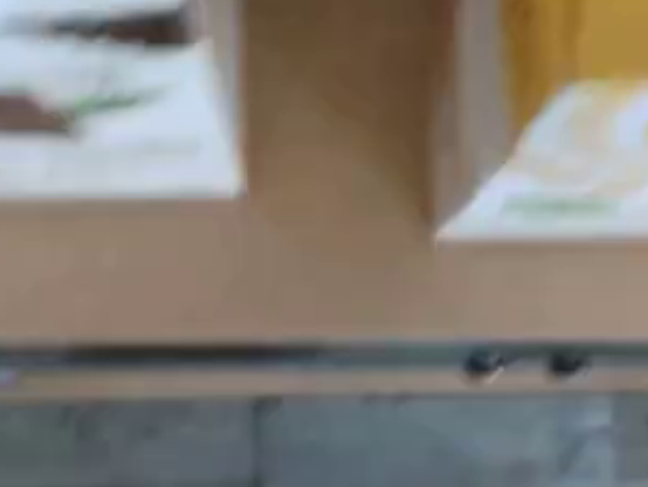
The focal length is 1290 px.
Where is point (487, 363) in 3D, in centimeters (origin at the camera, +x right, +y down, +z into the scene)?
(3.9, 2.9, 31.1)

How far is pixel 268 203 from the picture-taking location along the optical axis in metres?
0.27

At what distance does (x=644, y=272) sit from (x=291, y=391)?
71.0 centimetres

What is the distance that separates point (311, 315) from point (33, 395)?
2.398 ft

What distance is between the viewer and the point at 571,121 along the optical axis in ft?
0.50

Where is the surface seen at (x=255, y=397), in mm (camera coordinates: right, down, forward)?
(-54, 121, 1023)

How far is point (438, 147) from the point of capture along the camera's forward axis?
0.838 feet

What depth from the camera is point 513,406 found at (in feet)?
3.36

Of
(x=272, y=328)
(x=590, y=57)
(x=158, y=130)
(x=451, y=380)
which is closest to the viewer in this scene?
(x=590, y=57)

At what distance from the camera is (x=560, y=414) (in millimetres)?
1024

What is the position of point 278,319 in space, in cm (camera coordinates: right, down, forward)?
(-0.9, 1.6, 26.8)

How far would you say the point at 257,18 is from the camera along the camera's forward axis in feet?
0.91

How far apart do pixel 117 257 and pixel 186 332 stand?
0.84 inches

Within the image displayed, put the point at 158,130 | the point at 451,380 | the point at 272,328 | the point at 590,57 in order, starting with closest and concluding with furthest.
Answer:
1. the point at 590,57
2. the point at 158,130
3. the point at 272,328
4. the point at 451,380

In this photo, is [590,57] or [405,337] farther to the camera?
[405,337]

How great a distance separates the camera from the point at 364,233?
0.27m

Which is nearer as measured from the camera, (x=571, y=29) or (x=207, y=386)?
(x=571, y=29)

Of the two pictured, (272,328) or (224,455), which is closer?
(272,328)

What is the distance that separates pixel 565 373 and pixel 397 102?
0.307 feet

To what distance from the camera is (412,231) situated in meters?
0.27

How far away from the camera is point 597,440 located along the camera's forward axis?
3.350ft

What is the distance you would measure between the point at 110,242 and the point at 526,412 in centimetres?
79.3

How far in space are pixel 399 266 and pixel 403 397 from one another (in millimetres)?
765
